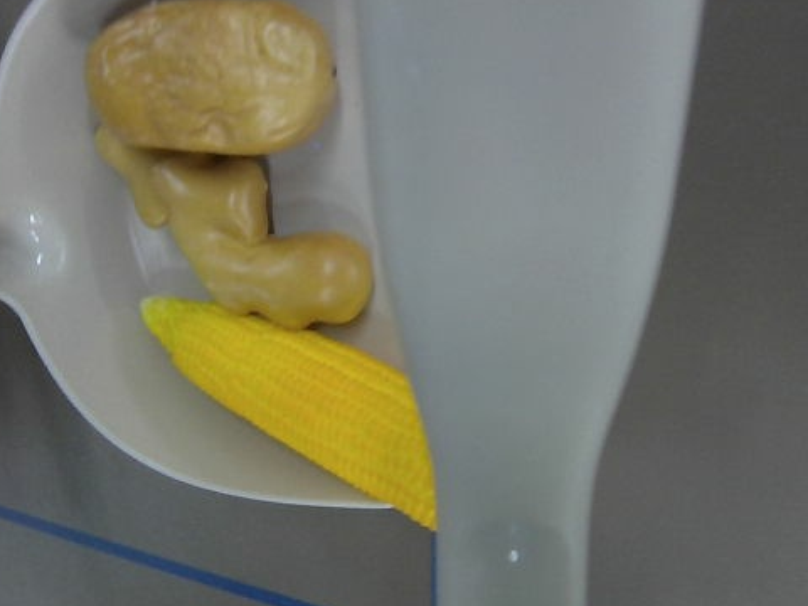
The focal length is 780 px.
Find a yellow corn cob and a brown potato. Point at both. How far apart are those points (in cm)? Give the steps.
Yellow corn cob: pixel (308, 389), depth ≈ 31.5 cm
Brown potato: pixel (192, 74), depth ≈ 29.0 cm
Offset in the image plane ≈ 12.6 cm
Depth offset = 31.5 - 29.0 = 2.5 cm
Distance = sqrt(offset in the image plane^2 + depth offset^2) = sqrt(12.6^2 + 2.5^2) = 12.8 cm
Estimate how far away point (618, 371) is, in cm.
15.6
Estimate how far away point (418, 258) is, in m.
0.14
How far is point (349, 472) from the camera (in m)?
0.30
